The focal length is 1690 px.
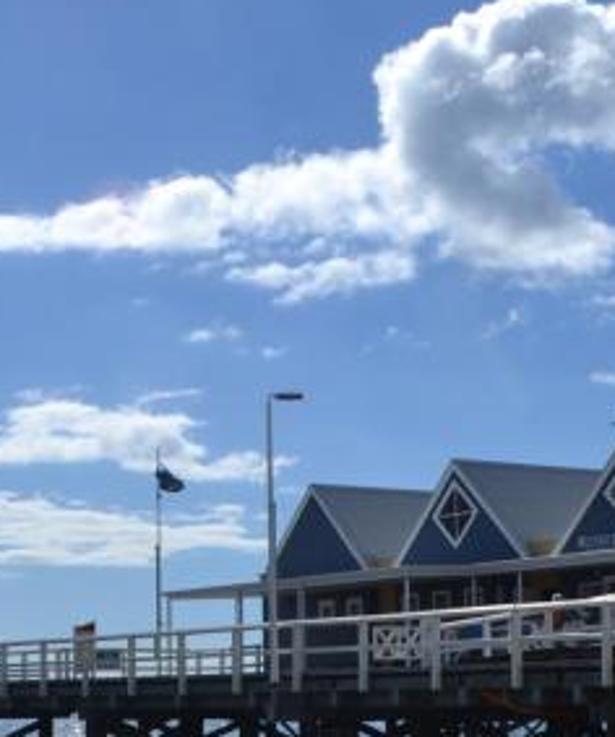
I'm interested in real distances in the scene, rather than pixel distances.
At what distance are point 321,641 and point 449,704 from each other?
18.6 m

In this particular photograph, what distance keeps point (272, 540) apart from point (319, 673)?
462 centimetres

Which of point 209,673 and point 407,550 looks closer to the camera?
point 209,673

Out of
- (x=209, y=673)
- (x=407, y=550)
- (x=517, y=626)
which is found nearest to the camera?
(x=517, y=626)

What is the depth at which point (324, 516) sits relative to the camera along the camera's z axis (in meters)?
46.9

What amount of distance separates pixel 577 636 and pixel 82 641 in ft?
43.9

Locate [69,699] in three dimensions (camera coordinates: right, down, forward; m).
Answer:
(-4.80, 6.69, 33.57)

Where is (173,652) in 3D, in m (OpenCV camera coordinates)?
(-2.57, 5.47, 32.17)

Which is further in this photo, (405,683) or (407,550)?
(407,550)

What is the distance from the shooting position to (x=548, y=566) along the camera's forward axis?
1551 inches

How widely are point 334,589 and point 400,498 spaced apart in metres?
3.67

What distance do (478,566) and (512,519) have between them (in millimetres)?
1415

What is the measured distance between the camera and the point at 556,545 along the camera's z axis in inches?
1617

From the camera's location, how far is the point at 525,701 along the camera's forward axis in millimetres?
23712

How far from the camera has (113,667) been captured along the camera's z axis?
33.9m

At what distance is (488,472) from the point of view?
141 ft

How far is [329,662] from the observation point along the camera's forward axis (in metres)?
39.4

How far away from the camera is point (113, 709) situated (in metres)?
32.4

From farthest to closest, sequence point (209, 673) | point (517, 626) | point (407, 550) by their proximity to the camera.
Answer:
point (407, 550) > point (209, 673) > point (517, 626)

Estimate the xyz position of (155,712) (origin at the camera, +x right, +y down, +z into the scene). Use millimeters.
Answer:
(-2953, 6700, 32452)

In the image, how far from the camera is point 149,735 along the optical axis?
3333cm

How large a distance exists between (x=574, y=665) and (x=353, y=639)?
60.7ft

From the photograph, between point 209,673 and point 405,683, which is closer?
point 405,683
